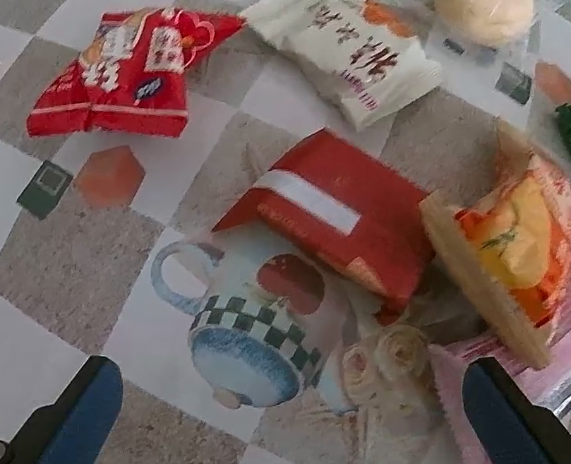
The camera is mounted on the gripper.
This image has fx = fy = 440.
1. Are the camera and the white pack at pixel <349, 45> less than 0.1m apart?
no
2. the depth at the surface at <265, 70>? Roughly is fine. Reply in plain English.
The surface at <265, 70> sits 0.20m from the camera.
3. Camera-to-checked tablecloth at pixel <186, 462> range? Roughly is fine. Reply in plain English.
The checked tablecloth at pixel <186, 462> lies at roughly 0.14m from the camera.
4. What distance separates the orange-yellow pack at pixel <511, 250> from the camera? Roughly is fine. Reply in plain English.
In camera coordinates, the orange-yellow pack at pixel <511, 250> has a depth of 0.12m.
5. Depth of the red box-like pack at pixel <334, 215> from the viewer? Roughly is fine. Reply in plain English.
The depth of the red box-like pack at pixel <334, 215> is 0.15m.
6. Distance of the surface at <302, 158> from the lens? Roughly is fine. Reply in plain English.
From where the picture was taken, the surface at <302, 158> is about 0.15m away.
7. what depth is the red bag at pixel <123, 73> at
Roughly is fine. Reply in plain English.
In this image, the depth of the red bag at pixel <123, 73> is roughly 0.15m.
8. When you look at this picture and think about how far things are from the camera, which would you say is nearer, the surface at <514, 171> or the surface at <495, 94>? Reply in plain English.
For the surface at <514, 171> versus the surface at <495, 94>, closer to the camera is the surface at <514, 171>.
